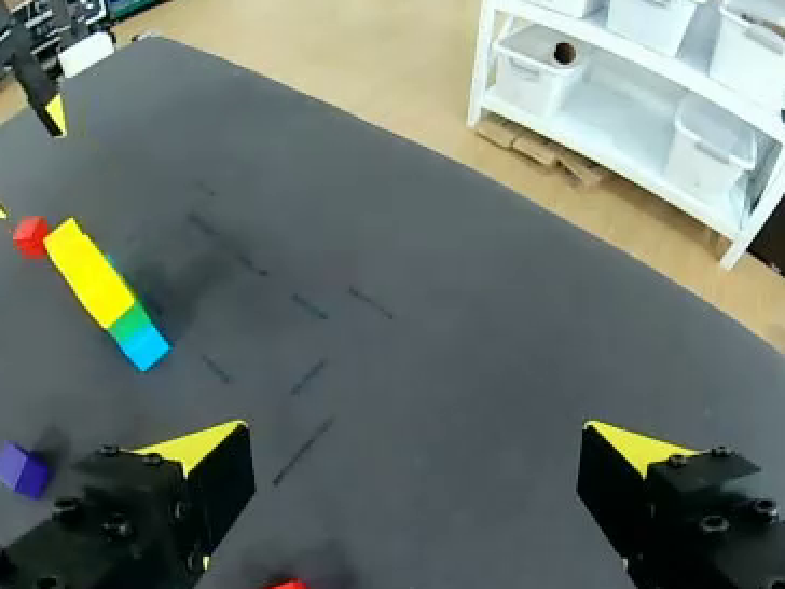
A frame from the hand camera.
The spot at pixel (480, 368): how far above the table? About 0 inches.
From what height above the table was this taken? About 11 inches.
